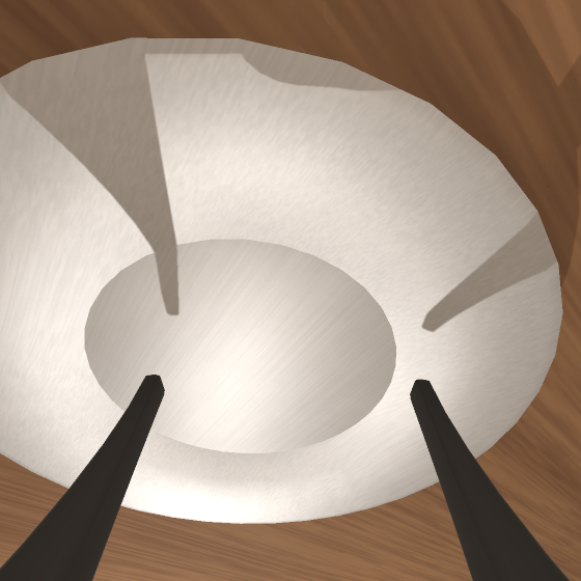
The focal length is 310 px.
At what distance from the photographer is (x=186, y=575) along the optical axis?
0.301 m

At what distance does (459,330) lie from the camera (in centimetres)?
10.7

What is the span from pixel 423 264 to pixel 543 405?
0.120m

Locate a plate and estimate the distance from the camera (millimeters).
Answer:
(256, 277), 103 millimeters

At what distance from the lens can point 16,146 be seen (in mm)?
67

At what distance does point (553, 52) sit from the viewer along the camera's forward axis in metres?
0.073

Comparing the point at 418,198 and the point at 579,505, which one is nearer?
the point at 418,198

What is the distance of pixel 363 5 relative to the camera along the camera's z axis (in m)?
0.068

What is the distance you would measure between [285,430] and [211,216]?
4.46 inches

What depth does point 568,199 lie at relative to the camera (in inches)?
3.66

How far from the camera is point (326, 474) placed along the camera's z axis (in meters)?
0.166

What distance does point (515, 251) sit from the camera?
82mm

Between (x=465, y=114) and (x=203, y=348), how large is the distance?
4.38 inches

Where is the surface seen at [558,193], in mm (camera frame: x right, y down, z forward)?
(79, -29, 92)

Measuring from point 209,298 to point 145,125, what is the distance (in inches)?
2.20

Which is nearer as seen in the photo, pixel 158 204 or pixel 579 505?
pixel 158 204

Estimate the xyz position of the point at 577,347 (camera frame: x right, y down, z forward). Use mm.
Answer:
(118, 23, 129)

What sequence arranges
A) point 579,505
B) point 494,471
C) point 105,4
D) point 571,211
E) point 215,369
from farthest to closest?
point 579,505 → point 494,471 → point 215,369 → point 571,211 → point 105,4
